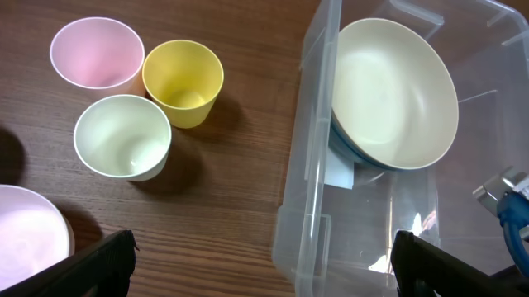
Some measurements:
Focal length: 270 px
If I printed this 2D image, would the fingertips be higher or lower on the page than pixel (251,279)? The fingertips are higher in the 2D image.
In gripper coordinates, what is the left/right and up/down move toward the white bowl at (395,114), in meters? In the gripper's frame, pointing the fingers straight at the white bowl at (395,114) calls for a shift of 0.186 m to the right and 0.050 m down.
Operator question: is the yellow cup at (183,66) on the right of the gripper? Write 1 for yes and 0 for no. 0
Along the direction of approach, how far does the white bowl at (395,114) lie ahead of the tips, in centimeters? That'd be 29.4 cm.
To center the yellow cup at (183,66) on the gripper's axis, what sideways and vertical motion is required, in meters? The gripper should go 0.092 m to the left and 0.024 m up.
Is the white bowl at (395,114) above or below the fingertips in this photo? In the photo, the white bowl at (395,114) is above the fingertips.
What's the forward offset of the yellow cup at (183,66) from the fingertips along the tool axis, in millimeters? The yellow cup at (183,66) is 240 mm ahead.
